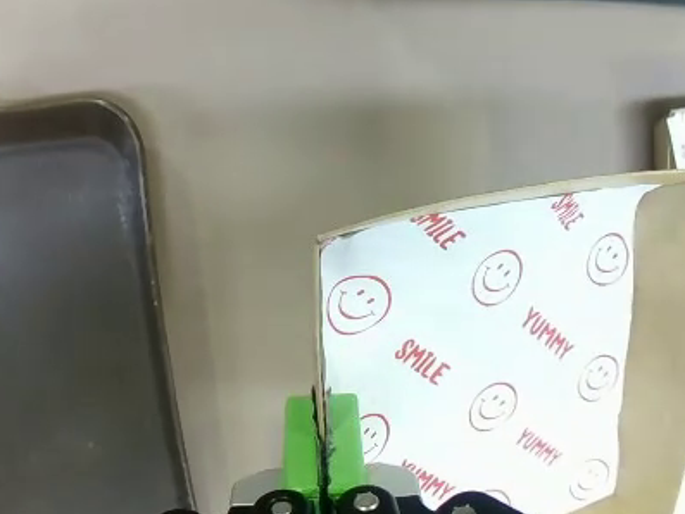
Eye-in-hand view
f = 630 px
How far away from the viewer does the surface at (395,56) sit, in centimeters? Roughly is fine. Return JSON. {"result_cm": 32}
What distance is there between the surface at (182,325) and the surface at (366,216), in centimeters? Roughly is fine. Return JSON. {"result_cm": 12}
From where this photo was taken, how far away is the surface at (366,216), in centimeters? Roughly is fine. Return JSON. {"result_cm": 33}
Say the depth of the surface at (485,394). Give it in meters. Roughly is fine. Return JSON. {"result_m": 0.17}
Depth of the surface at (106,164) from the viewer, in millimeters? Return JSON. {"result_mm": 321}
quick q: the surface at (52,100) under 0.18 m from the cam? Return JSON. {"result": false}
